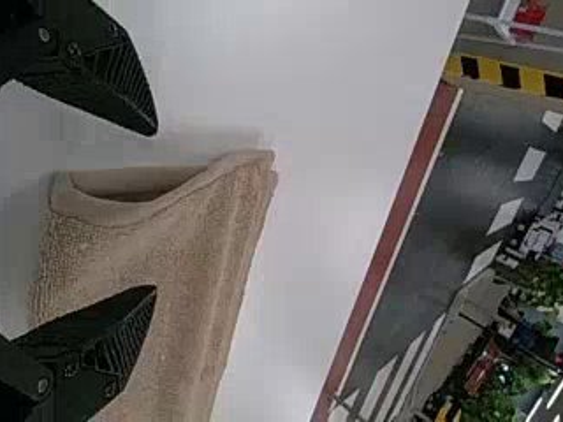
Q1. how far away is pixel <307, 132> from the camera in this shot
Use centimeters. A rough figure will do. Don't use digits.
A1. Thirty-three centimetres.

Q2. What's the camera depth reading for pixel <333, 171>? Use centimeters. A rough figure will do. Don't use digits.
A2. Thirty-nine centimetres.

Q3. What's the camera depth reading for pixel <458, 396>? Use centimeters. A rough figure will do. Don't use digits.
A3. Nine hundred sixty-three centimetres.

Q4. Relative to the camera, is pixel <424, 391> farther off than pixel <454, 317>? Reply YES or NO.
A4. YES.

